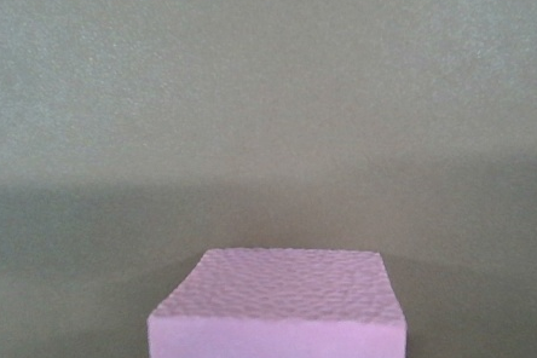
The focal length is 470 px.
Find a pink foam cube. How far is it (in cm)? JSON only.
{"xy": [278, 323], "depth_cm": 10.4}
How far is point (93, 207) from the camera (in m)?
0.16
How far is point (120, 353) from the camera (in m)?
0.17
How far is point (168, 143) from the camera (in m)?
0.16
